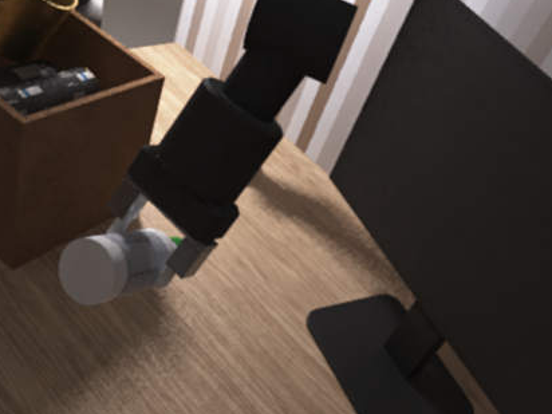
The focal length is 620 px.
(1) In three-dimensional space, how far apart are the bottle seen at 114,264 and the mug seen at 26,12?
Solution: About 43.4 centimetres.
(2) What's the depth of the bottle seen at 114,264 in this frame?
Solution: About 46.2 centimetres.
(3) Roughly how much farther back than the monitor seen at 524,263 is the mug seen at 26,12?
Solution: About 12.8 centimetres.
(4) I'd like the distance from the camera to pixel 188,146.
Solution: About 45.9 centimetres.
